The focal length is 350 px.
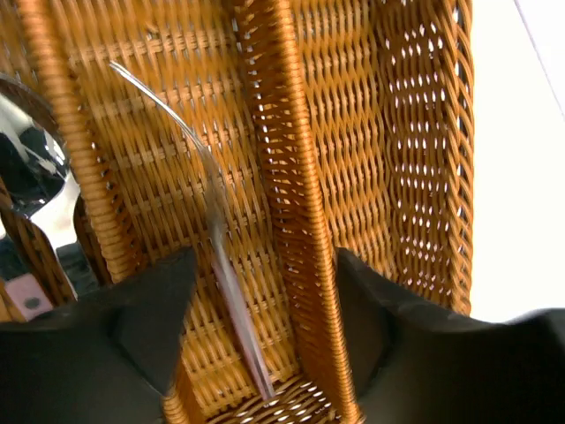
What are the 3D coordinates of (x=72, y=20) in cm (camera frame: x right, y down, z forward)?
(-8.6, -8.3, 14.6)

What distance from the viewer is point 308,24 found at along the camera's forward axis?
19.2 centimetres

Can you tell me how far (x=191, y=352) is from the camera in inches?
8.09

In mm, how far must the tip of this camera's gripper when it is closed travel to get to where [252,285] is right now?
70

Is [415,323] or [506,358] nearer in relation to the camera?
[506,358]

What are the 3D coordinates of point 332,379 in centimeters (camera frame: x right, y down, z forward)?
(3.3, 9.7, 20.4)

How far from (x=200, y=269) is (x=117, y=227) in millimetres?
78

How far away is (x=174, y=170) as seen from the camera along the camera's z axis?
0.178 m

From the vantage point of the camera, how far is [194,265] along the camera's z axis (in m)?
0.151

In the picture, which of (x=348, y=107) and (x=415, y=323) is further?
(x=348, y=107)

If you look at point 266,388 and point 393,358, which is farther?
point 266,388

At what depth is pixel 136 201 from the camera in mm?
173

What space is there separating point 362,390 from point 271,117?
0.123 m

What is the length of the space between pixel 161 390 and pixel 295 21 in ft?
0.610

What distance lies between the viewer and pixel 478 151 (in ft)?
0.963

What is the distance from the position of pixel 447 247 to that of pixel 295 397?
14.0 centimetres

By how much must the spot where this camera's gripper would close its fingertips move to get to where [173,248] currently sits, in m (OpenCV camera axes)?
(-0.050, 0.001, 0.037)

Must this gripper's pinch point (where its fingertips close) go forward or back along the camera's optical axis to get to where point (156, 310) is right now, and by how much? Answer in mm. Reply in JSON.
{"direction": "back", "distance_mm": 45}

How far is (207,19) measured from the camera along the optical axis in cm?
16.8

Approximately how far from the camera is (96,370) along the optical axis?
0.232 feet

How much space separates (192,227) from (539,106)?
333 millimetres

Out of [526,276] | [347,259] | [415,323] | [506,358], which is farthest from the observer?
[526,276]

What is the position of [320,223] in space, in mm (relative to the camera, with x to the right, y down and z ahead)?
(21, 4, 165)

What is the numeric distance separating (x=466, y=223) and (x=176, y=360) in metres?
0.181

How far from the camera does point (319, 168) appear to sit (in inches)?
8.49

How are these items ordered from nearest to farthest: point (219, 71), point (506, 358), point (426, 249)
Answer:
point (506, 358) → point (219, 71) → point (426, 249)

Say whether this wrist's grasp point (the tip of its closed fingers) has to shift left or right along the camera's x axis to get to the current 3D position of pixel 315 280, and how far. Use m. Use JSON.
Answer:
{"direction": "right", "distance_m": 0.026}
